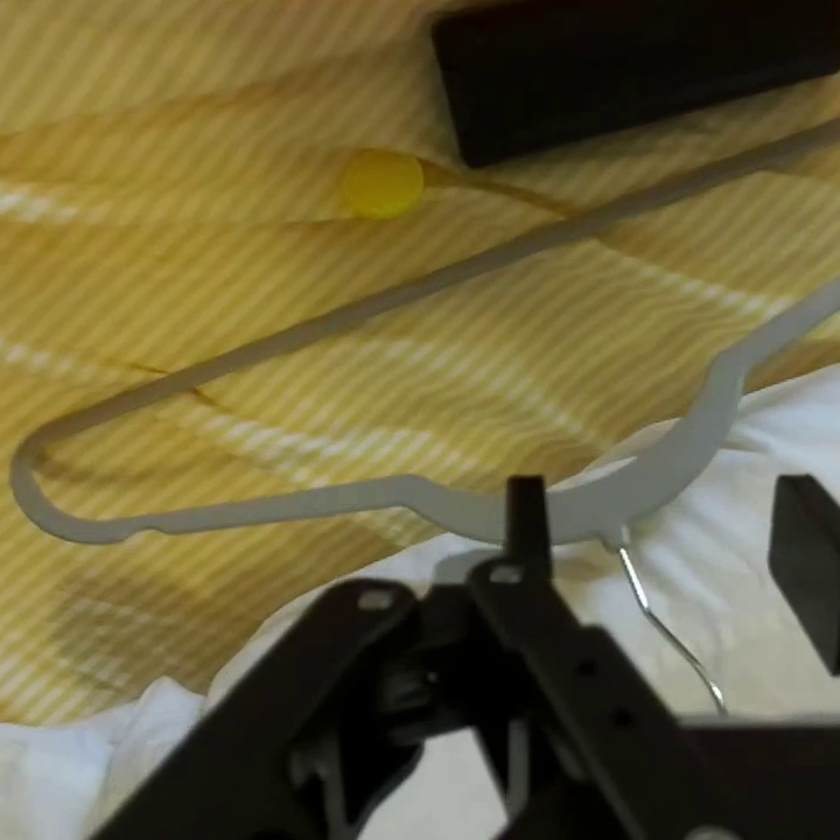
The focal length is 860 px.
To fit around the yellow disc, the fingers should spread three centimetres.
